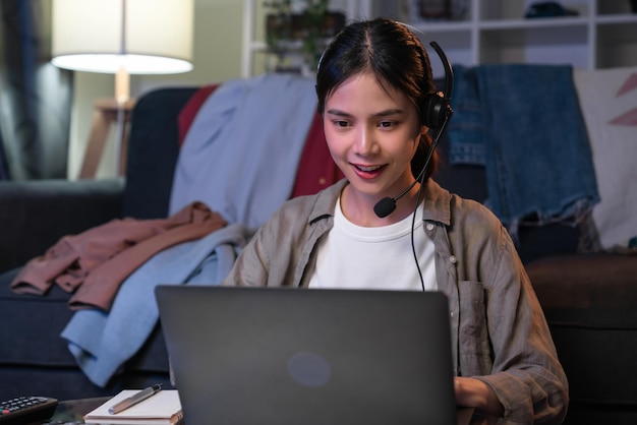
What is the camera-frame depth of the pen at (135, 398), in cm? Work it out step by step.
Opposite edges: (108, 412), (161, 384)
Actual span across the line of sight ≈ 9.3 cm
Apparent span = √((161 - 108)² + (412 - 384)²) = 60 px
Focal length ≈ 1540 px
Depth = focal length · actual span / apparent span = 1540 · 9.3 / 60 = 238.7 cm
